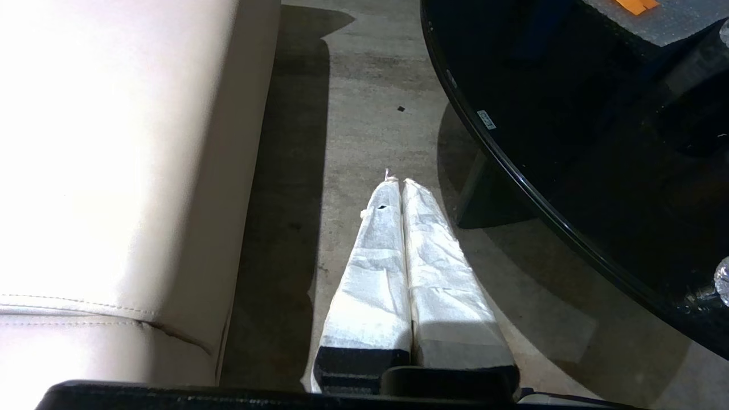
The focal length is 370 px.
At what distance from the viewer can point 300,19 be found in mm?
1106

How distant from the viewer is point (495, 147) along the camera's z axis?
1.201 ft

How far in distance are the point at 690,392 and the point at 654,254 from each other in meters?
0.591

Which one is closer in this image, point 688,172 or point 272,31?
point 688,172

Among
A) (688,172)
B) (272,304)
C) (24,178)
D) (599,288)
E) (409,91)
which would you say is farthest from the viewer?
(409,91)

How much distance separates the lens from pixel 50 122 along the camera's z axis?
323 mm

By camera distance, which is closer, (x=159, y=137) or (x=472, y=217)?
(x=159, y=137)

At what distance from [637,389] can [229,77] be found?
0.865m

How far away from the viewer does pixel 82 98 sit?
33.7 centimetres

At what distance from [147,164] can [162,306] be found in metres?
0.123

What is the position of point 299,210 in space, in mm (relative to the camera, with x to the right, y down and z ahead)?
(-139, 0, 795)

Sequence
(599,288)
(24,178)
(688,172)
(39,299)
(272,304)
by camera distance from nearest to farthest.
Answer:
(39,299) < (24,178) < (688,172) < (272,304) < (599,288)

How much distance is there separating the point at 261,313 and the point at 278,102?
0.530 metres

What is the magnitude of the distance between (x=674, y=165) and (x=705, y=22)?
300mm

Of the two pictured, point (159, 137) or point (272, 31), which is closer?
point (159, 137)

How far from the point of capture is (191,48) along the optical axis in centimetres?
38.4

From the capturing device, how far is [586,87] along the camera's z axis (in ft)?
1.404

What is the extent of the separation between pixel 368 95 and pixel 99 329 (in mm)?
846

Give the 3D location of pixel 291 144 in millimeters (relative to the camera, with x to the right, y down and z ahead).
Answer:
(-174, -158, 877)

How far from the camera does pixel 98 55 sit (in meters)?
0.361

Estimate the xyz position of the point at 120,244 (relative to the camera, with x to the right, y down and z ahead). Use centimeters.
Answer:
(-19.2, 2.6, 28.9)

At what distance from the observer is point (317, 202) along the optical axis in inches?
31.87

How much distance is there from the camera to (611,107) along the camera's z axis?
41.7 centimetres
